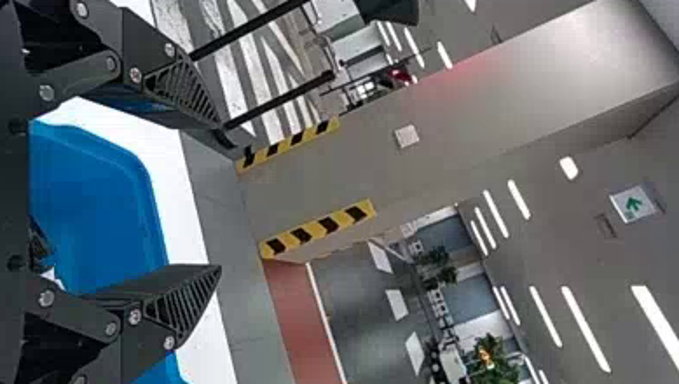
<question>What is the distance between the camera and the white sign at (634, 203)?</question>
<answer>about 9.0 feet</answer>
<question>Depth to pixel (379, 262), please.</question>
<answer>about 24.3 feet</answer>
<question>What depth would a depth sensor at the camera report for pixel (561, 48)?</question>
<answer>about 7.4 feet</answer>
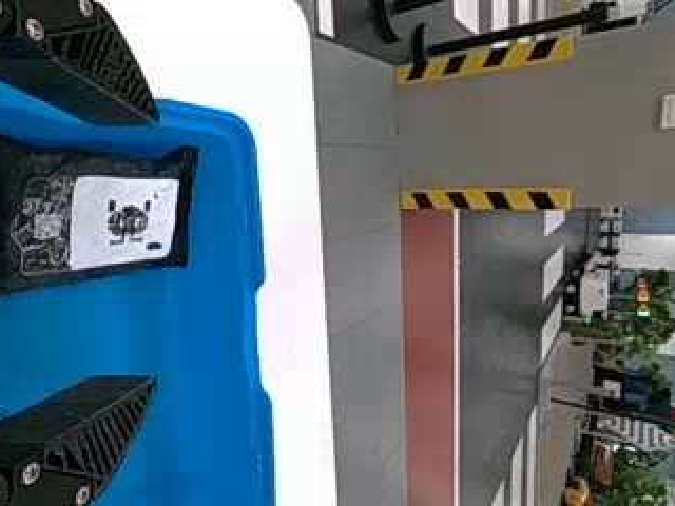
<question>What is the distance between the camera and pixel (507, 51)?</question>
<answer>about 6.6 feet</answer>
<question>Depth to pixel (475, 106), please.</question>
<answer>about 7.0 feet</answer>
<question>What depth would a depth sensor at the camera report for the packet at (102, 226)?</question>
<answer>about 0.9 feet</answer>
